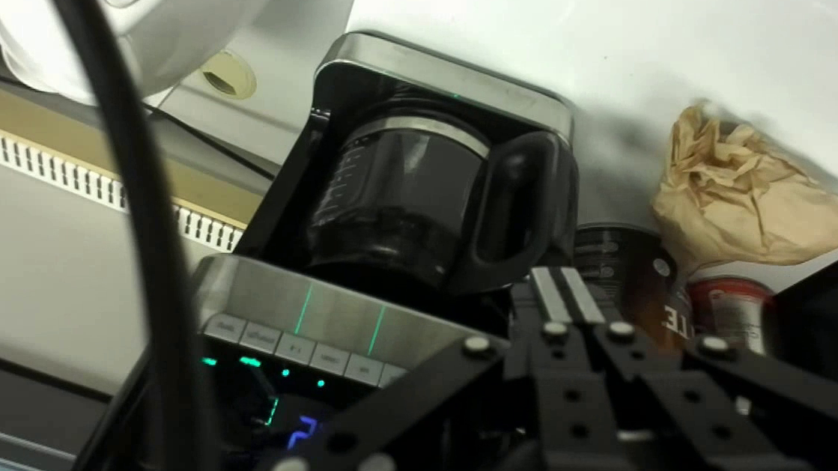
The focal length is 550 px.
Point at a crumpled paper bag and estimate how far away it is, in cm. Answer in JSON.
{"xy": [754, 195], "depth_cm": 39.6}
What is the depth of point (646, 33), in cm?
38.5
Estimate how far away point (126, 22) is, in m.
0.358
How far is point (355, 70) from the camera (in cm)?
41.2
